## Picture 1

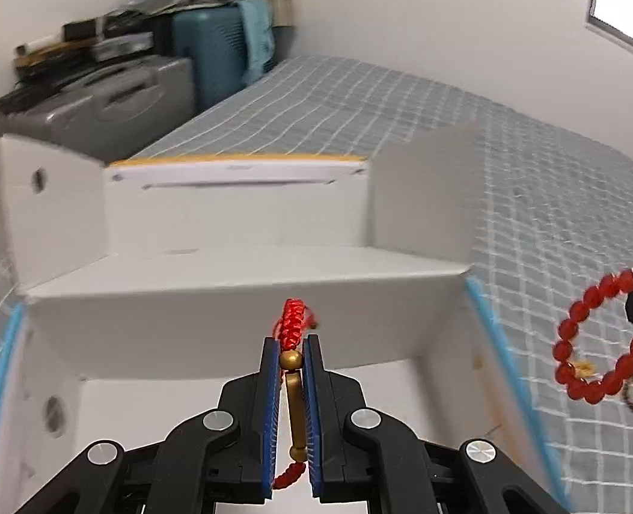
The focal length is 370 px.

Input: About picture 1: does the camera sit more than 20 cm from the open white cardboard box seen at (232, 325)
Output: yep
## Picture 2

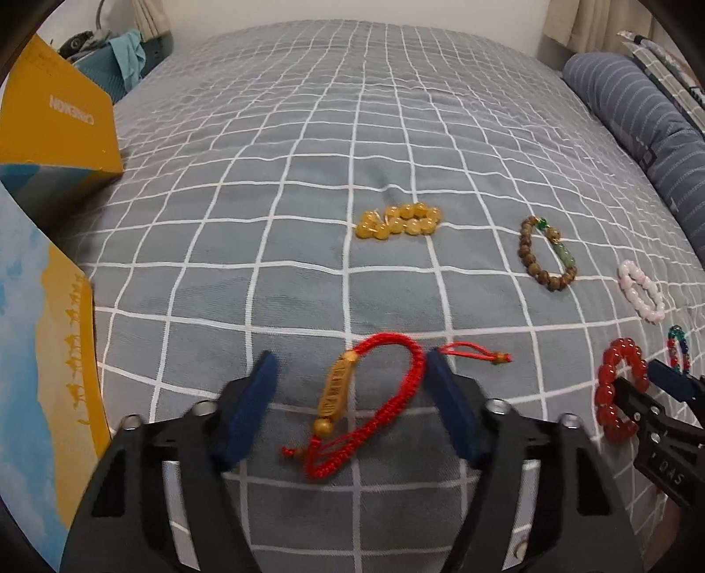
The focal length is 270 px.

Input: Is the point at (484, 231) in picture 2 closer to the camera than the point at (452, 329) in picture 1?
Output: yep
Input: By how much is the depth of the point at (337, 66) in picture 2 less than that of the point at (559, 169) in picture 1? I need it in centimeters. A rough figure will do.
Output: 44
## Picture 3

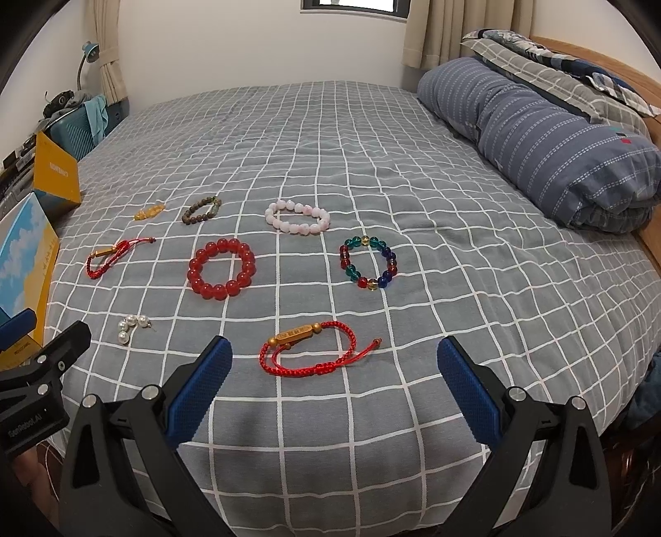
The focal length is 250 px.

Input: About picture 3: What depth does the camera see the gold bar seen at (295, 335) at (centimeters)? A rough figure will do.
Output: 19
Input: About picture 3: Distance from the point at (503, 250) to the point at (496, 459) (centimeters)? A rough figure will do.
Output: 31
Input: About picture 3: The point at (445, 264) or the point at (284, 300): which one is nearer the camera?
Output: point at (284, 300)
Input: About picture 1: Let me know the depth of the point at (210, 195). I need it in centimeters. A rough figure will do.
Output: 43
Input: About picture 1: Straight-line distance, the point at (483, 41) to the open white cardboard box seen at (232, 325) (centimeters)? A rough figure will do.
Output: 117
